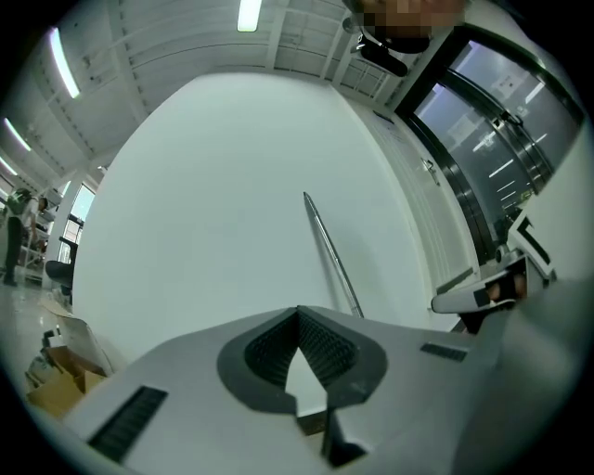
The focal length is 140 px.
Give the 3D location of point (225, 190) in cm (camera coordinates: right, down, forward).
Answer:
(-20.0, -12.9, 34.9)

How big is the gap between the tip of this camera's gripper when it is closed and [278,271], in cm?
21.8

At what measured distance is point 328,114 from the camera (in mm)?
672

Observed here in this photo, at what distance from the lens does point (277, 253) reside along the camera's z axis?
0.334 m

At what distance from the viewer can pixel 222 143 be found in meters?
0.400

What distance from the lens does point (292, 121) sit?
0.542 meters

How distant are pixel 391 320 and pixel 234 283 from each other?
464 millimetres

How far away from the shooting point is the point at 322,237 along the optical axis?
379mm

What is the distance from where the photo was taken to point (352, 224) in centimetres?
42.1

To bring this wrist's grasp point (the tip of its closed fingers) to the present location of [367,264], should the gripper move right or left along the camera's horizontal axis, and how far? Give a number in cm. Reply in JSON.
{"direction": "right", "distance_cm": 19.9}

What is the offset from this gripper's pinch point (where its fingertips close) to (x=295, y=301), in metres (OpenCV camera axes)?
(-0.013, 0.097, 0.197)

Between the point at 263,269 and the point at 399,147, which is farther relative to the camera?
the point at 399,147

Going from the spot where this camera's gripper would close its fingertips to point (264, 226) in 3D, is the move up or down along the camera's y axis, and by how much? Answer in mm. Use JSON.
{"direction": "up", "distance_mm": 80}

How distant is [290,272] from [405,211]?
0.584m

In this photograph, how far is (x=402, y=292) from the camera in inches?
15.52

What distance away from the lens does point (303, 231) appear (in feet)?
1.215

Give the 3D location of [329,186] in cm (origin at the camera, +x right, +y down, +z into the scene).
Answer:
(10.8, -17.1, 45.0)

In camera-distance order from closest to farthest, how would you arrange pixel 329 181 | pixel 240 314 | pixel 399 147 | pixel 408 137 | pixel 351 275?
pixel 240 314
pixel 351 275
pixel 329 181
pixel 399 147
pixel 408 137

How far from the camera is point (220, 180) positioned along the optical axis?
0.355m

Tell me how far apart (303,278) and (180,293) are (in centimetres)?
29.1

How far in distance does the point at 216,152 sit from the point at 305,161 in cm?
30.6

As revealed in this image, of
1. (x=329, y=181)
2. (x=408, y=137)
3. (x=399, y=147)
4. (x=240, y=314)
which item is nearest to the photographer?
(x=240, y=314)

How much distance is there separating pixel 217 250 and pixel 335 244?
0.996 ft

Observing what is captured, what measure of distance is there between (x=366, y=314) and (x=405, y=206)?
1.668 ft

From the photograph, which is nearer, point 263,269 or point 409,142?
point 263,269

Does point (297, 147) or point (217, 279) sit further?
point (297, 147)

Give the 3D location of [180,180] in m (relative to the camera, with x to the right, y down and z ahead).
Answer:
(-0.344, -0.168, 0.323)
